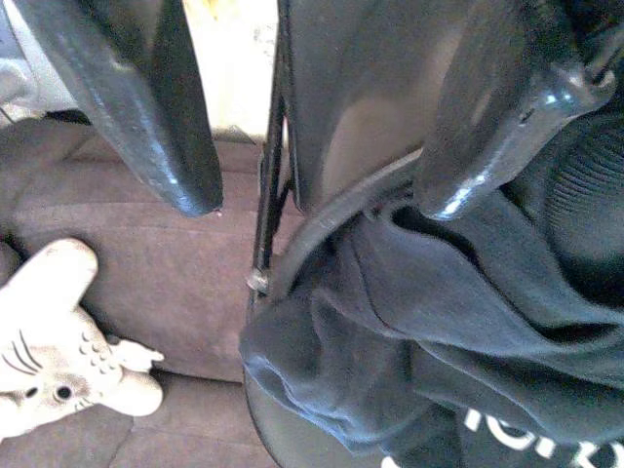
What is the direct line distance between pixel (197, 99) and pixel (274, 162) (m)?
0.298 m
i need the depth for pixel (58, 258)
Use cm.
60.0 cm
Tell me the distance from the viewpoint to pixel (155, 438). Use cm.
84.2 cm
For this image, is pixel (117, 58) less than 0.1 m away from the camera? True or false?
true
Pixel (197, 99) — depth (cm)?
7.7 cm
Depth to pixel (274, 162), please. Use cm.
37.2 cm
